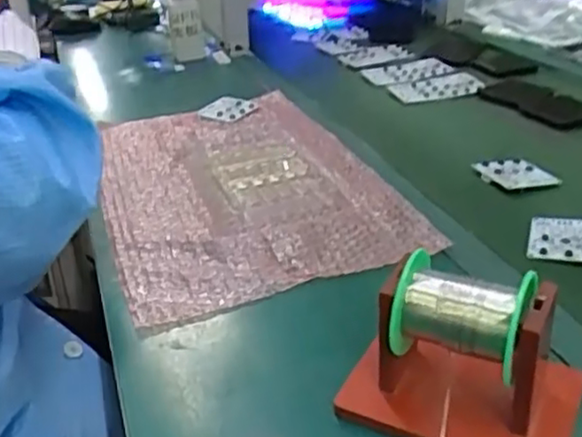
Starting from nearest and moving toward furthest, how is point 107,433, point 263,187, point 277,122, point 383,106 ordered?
point 107,433
point 263,187
point 277,122
point 383,106

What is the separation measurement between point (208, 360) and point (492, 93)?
64.6 centimetres

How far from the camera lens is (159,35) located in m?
1.533

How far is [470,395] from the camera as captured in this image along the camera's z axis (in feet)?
1.420

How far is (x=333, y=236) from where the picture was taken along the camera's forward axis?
2.125 ft

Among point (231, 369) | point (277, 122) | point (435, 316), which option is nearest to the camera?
point (435, 316)

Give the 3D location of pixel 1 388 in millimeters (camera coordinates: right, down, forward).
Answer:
(-286, 168, 662)

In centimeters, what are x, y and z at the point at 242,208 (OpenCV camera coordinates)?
(-4.9, -1.0, 69.1)

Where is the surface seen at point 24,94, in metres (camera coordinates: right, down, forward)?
(-0.227, -0.105, 0.572)

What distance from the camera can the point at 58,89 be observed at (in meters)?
0.585

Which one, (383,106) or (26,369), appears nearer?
(26,369)

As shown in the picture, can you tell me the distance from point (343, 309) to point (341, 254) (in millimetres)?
91

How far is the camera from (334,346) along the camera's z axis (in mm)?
504

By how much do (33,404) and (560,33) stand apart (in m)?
1.085

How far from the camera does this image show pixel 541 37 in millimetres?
1256

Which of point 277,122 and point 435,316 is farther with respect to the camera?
point 277,122

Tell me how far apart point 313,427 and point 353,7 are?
118.8 centimetres

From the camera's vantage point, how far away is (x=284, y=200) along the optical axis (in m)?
0.713

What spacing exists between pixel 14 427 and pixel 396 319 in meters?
0.420

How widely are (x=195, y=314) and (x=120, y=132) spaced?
1.461 feet

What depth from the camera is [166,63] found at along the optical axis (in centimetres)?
124.7

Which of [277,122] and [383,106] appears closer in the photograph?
[277,122]

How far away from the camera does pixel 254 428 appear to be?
447mm
